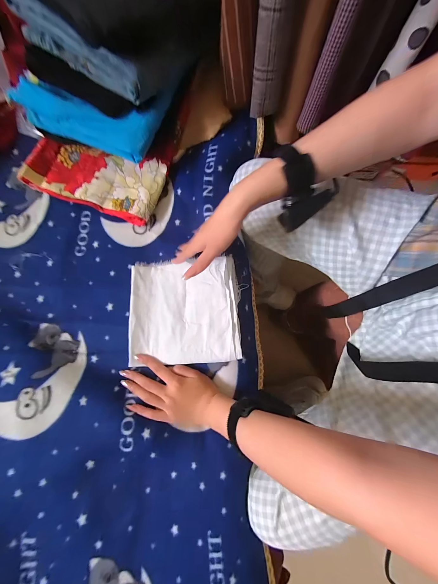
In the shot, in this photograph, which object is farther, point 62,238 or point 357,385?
point 62,238

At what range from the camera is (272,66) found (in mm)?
372

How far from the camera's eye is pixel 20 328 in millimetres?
402

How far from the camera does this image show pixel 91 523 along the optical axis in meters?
0.33

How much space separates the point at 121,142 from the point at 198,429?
513mm

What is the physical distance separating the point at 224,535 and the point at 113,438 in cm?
22.1

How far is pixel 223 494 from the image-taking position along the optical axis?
0.35 m

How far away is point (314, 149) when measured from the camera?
0.845ft

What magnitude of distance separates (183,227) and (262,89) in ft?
0.93

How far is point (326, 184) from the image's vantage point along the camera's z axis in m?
0.29

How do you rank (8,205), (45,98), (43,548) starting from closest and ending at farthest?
(43,548), (45,98), (8,205)

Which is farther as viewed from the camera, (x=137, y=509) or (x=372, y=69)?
(x=372, y=69)

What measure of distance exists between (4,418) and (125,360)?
7.18 inches

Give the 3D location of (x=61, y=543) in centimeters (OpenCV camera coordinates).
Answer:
(-22.8, 36.3, 32.1)

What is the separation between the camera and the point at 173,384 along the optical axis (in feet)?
1.20

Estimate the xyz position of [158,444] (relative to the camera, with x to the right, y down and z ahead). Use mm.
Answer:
(-97, 245, 357)

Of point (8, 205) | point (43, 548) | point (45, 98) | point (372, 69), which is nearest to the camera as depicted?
point (43, 548)

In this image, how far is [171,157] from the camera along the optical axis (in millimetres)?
494

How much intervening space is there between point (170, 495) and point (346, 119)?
558 millimetres

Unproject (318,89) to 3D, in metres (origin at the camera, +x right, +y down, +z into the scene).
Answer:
(0.182, -0.369, 0.405)

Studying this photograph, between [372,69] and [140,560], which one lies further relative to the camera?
[372,69]

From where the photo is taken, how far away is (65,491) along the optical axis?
0.33 meters

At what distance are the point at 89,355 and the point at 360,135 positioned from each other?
50.8cm
